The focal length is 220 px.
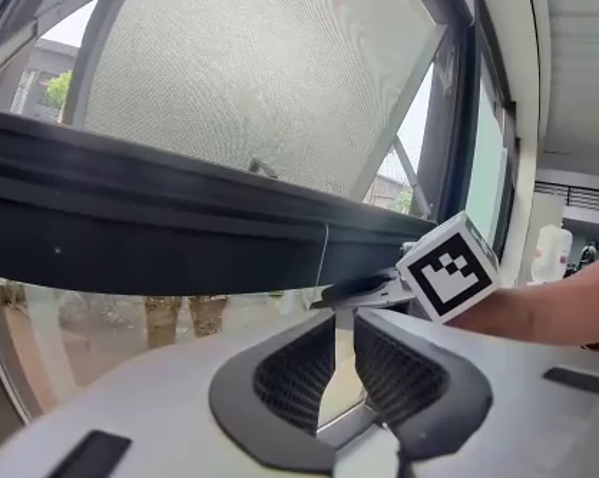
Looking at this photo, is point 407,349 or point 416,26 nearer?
point 407,349

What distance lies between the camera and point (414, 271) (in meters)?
0.16

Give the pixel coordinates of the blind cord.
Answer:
(323,258)

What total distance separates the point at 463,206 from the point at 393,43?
55.3 centimetres

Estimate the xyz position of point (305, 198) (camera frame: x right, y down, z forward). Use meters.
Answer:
(0.007, -0.046, 0.243)

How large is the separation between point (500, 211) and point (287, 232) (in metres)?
2.27

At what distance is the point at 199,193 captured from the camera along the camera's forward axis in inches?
7.22

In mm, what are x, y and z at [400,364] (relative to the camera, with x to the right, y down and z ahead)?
(36, 50, 73)

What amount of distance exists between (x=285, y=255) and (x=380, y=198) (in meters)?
0.54

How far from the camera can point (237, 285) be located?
23.9 centimetres

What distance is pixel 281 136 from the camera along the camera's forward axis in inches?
20.42

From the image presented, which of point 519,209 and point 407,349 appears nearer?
point 407,349

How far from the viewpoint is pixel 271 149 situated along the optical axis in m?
0.53

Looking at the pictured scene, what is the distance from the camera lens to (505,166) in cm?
139.4

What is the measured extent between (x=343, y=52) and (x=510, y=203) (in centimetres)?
305.0

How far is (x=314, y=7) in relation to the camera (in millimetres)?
337

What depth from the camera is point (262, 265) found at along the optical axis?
246mm

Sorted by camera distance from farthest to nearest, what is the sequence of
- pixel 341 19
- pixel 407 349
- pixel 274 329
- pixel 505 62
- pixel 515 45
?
1. pixel 505 62
2. pixel 515 45
3. pixel 341 19
4. pixel 274 329
5. pixel 407 349
